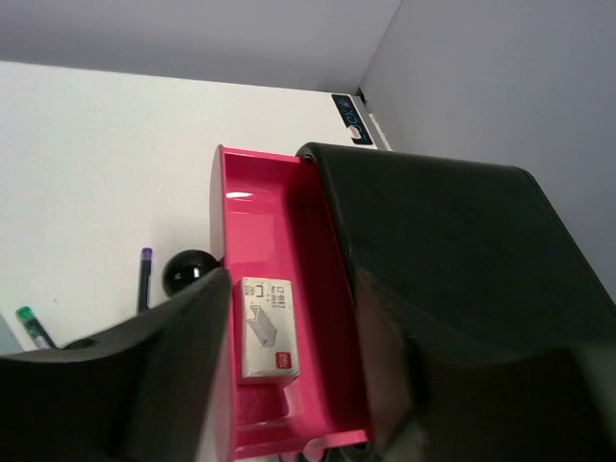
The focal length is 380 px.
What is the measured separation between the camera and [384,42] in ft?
1.94

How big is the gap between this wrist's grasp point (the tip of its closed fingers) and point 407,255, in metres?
0.08

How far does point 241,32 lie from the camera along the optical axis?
52.4cm

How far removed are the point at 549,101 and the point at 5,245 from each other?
0.51 m

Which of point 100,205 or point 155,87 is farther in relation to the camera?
point 155,87

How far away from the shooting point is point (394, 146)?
586 mm

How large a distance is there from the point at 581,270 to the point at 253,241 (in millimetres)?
221

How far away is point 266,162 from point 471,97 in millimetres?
320

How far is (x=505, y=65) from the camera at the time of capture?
399 millimetres

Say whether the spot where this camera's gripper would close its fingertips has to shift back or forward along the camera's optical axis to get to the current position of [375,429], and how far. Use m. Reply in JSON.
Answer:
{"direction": "back", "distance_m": 0.040}

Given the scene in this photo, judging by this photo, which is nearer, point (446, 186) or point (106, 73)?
point (446, 186)

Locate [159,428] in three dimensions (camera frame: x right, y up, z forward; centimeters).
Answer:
(-3.2, -4.1, 8.1)

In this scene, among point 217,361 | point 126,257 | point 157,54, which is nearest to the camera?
point 217,361

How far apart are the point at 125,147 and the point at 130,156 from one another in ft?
0.04

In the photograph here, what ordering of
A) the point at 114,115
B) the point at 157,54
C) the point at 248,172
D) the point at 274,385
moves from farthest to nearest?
the point at 157,54 > the point at 114,115 > the point at 248,172 > the point at 274,385

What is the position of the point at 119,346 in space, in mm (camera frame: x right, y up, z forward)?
(-37, -21, 73)

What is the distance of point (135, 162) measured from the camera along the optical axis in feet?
1.33

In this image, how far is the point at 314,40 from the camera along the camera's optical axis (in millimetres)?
567

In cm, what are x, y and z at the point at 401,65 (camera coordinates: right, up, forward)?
(13.9, 25.4, 55.7)

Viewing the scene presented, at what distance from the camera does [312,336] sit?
221mm

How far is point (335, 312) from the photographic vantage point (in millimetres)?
225

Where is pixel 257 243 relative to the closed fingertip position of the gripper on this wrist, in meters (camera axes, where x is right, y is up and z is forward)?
(-0.027, 0.012, 0.094)

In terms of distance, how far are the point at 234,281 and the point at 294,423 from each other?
0.08 meters

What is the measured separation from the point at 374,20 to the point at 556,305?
1.658 feet

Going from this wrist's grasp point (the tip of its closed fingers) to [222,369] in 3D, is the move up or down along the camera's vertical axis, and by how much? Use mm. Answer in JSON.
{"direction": "down", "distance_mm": 41}

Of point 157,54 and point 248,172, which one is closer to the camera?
point 248,172

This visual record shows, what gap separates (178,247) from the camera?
1.208 feet
